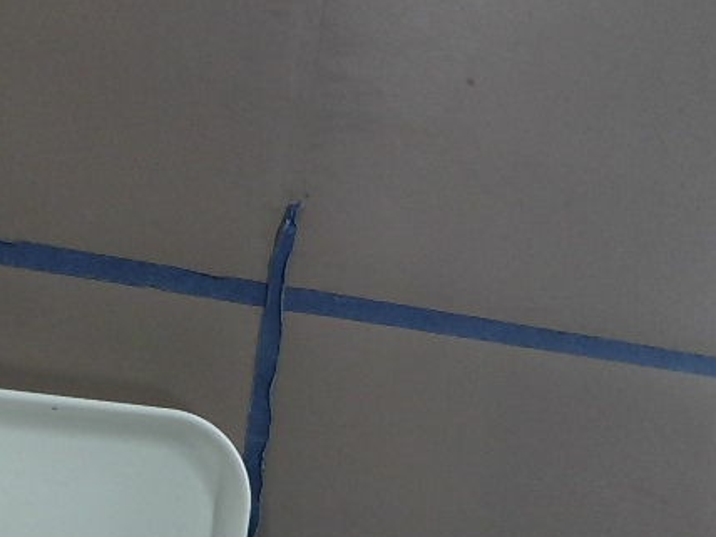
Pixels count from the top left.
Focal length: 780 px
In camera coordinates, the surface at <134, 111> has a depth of 30 centimeters.
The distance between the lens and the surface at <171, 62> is 30 centimeters.
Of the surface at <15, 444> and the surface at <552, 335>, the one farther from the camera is the surface at <552, 335>.
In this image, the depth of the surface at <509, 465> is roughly 34 centimeters.
